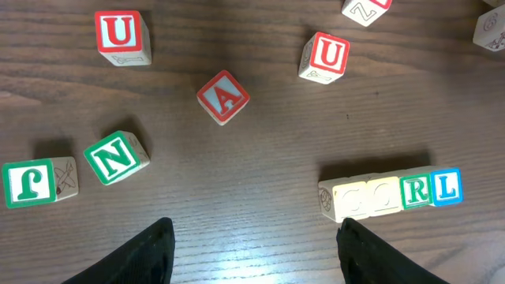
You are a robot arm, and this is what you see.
<question>Would the claim 'the green-lettered cube at column 116, row 156 sits to the left of the red-faced cube at column 223, row 97 from the camera's view' be a mistake?</question>
<answer>no</answer>
<question>If someone who confuses left with right were asked to point at the object on the right here, which would they point at, the green-lettered cube at column 116, row 156 or the red-faced cube at column 223, row 97?</question>
<answer>the green-lettered cube</answer>
<question>If you pan a magnifier upward starting at the photo's bottom edge, which of the green-lettered cube at column 116, row 156 or the red-faced cube at column 223, row 97 does it pass over first?</question>
<answer>the green-lettered cube</answer>
